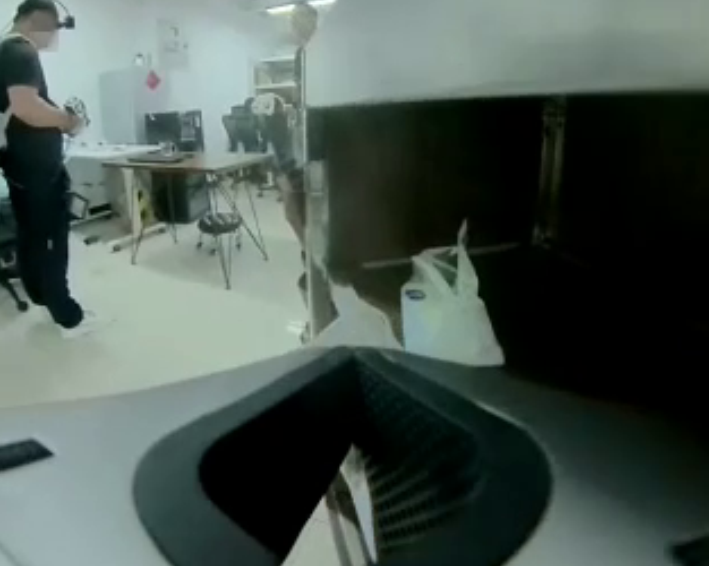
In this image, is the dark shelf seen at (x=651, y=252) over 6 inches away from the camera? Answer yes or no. Yes
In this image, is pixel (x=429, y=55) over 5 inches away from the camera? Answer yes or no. No
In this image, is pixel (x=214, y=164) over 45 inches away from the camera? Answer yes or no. Yes
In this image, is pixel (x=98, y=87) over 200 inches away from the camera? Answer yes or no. No
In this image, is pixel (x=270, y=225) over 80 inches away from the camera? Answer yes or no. Yes
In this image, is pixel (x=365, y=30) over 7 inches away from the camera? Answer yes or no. No
